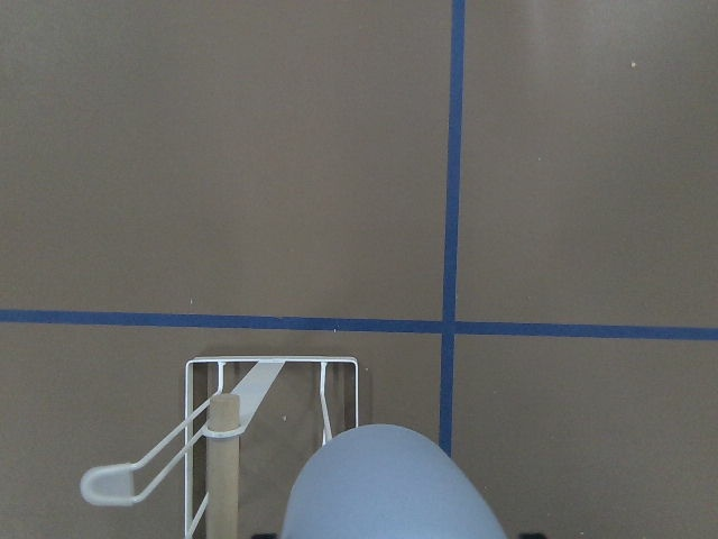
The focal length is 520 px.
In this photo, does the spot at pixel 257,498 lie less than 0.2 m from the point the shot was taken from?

nope

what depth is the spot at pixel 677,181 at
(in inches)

16.2

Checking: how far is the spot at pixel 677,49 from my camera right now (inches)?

16.2

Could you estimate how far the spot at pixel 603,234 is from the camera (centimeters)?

41.1

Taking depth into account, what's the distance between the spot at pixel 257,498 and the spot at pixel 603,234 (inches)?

13.5

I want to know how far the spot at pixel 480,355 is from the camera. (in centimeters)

41.1

